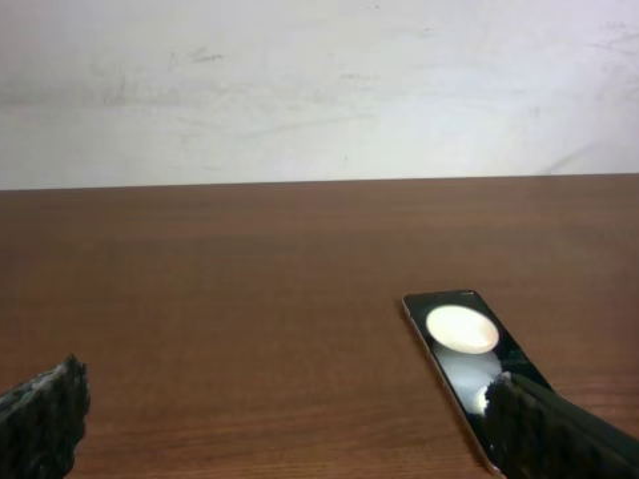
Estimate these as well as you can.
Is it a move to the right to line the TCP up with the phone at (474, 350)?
yes
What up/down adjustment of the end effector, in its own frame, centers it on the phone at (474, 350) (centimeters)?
down by 14.6 cm
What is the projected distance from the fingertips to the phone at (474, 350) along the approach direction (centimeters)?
~18.6 cm
